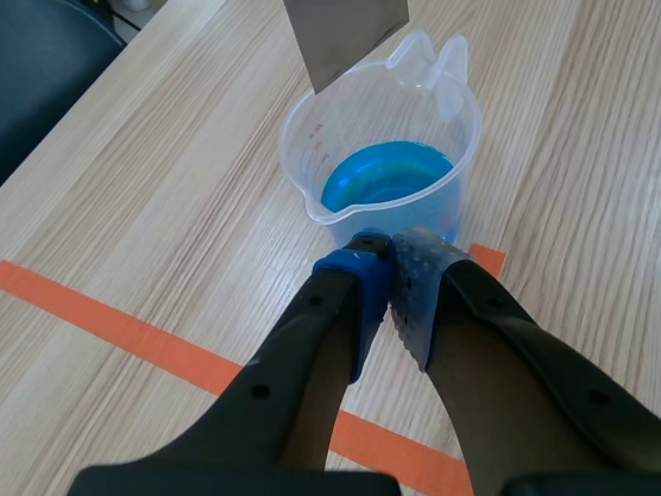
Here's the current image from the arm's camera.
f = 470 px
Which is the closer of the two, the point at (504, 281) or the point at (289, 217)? point at (504, 281)
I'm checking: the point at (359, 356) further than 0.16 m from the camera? No.
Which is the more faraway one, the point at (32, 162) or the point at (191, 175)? point at (32, 162)
